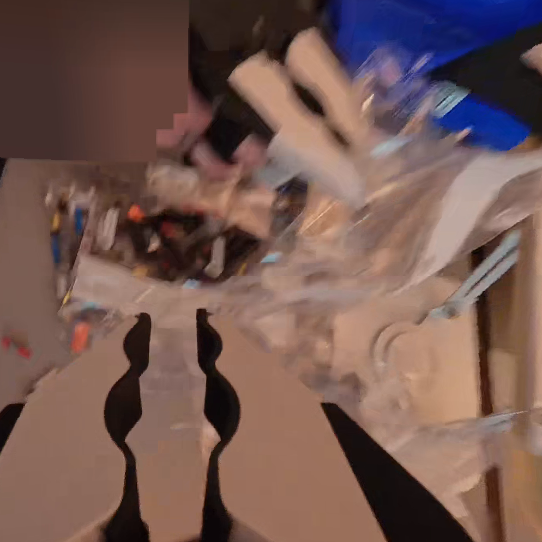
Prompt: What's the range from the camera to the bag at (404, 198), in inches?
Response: Somewhere near 9.7 inches.

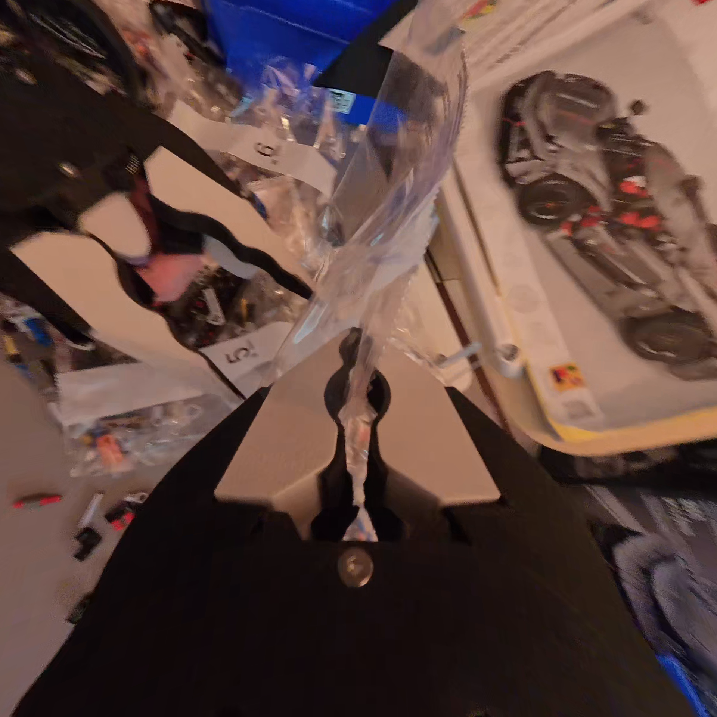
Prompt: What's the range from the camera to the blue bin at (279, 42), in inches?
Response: Somewhere near 13.5 inches.

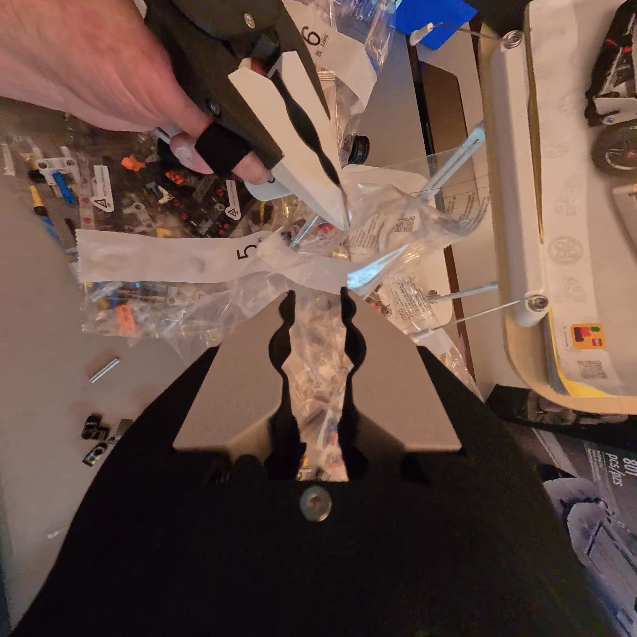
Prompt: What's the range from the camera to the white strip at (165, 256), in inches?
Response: Somewhere near 8.5 inches.

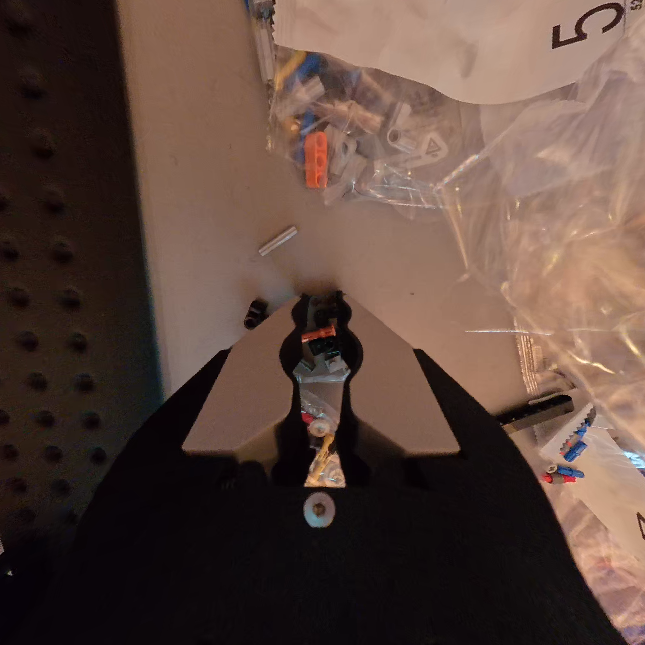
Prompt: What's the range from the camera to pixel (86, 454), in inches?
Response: Somewhere near 5.8 inches.

